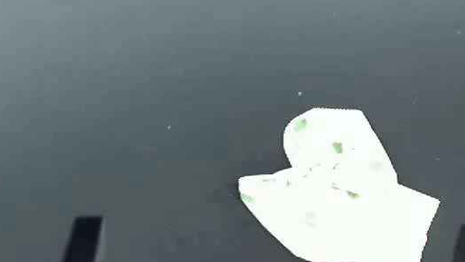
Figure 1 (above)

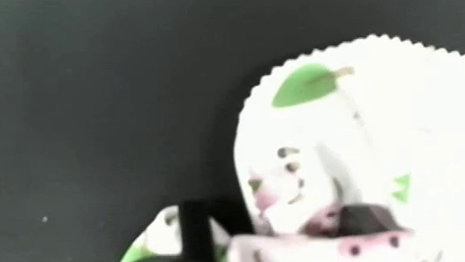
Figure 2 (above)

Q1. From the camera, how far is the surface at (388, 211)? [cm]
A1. About 15 cm

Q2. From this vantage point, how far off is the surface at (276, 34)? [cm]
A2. About 16 cm

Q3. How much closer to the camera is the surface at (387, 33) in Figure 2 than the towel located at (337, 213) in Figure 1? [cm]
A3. 45 cm

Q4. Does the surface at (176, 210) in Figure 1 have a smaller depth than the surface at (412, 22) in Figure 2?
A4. Nope

